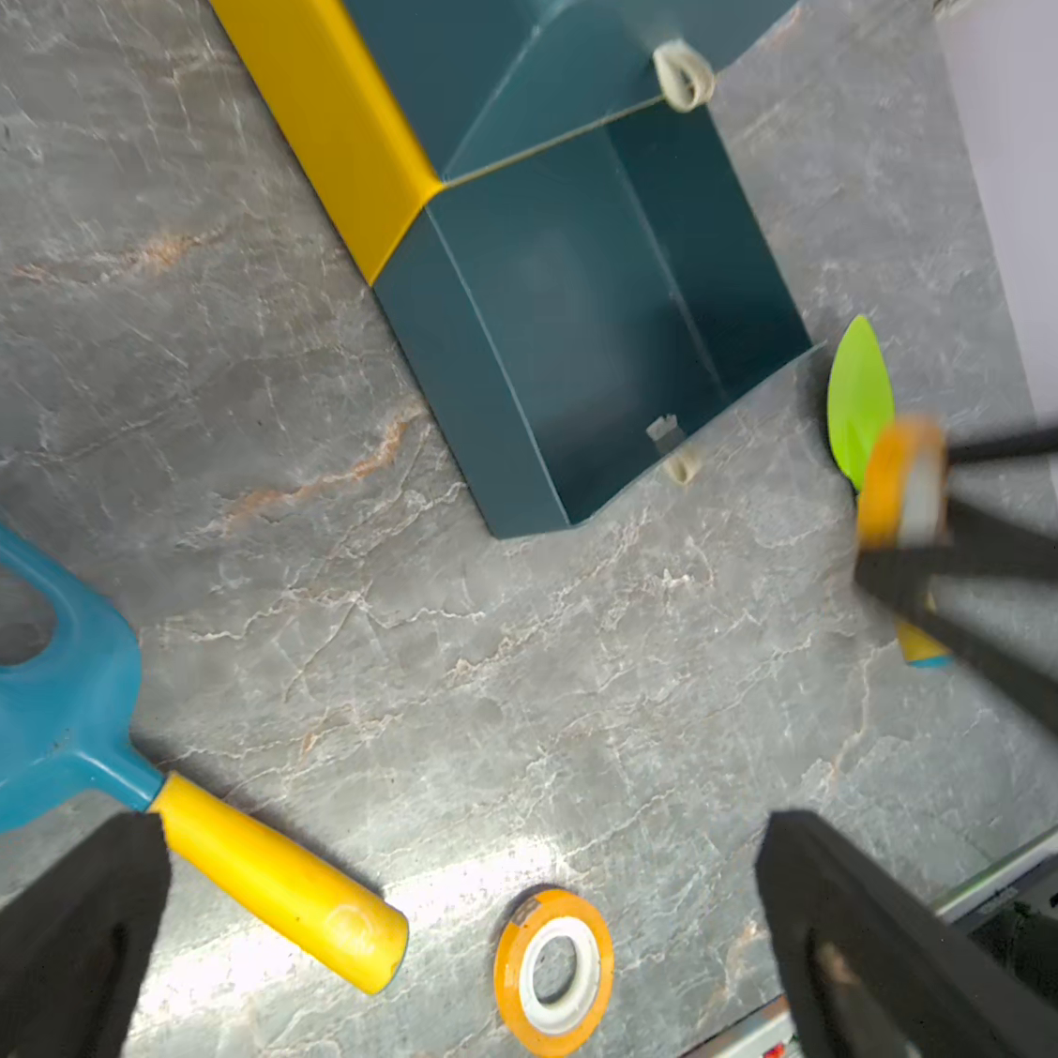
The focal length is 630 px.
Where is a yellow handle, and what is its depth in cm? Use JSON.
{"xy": [290, 887], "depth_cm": 21.0}
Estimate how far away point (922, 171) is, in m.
0.54
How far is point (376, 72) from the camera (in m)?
0.21
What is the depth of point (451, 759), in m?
0.26
